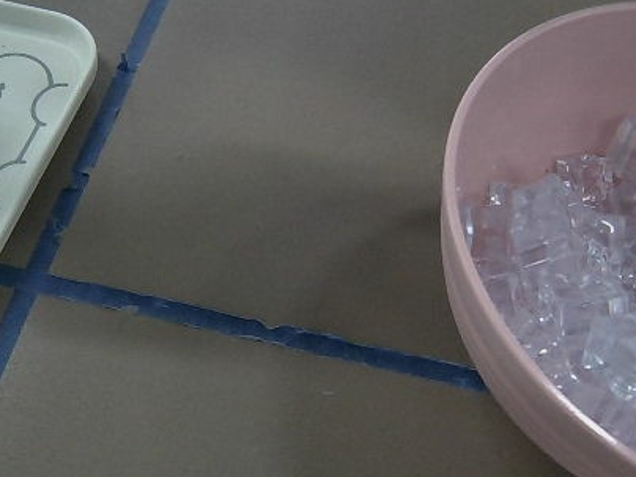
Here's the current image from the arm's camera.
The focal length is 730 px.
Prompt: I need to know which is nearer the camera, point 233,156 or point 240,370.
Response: point 240,370

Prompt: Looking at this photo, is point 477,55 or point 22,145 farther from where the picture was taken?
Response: point 477,55

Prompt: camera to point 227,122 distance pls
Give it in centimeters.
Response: 36.3 centimeters

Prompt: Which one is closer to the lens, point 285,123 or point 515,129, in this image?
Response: point 515,129

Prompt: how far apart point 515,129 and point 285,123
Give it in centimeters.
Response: 12.0 centimeters

